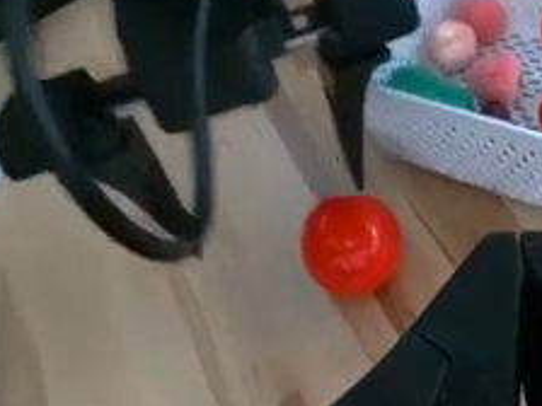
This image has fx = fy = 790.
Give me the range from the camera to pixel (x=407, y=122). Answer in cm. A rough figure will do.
Approximately 41 cm
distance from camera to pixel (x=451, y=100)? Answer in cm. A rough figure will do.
Approximately 43 cm
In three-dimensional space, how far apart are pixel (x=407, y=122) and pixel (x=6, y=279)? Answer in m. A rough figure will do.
Approximately 0.28 m
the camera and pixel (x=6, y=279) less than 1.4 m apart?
Yes
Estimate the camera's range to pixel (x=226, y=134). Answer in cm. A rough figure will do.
Approximately 55 cm
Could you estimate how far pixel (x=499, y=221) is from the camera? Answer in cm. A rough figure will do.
Approximately 42 cm
